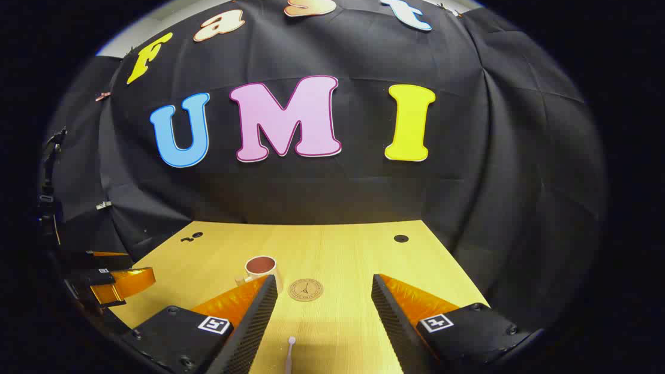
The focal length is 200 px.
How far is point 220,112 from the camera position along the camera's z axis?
0.536 metres

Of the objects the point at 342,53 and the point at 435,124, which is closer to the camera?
the point at 342,53

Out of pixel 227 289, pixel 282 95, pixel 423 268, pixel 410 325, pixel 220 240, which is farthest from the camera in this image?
pixel 220 240

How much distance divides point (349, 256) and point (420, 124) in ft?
1.775

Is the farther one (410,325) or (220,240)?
(220,240)

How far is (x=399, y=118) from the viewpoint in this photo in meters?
0.579

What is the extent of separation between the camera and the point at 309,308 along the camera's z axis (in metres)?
0.346

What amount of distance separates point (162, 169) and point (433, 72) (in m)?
1.179

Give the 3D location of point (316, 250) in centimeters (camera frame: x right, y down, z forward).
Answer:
(-5.0, 23.2, 58.5)

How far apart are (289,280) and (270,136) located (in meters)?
0.503

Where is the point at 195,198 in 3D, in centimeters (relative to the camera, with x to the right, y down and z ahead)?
(-60.0, 5.4, 69.4)

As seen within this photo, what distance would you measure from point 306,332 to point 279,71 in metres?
0.789

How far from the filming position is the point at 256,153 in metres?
0.614

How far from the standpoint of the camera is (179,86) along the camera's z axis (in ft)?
1.480

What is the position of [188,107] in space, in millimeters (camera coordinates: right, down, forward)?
(-515, -340, 498)

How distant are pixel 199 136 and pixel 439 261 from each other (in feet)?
3.049

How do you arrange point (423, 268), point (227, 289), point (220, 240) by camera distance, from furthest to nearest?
point (220, 240), point (423, 268), point (227, 289)

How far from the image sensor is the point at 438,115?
566 mm

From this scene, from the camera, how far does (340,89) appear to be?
0.536 metres

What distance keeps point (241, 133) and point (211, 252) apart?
1.603 feet

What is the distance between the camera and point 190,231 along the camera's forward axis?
0.696 m

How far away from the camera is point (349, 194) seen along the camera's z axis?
0.708 metres
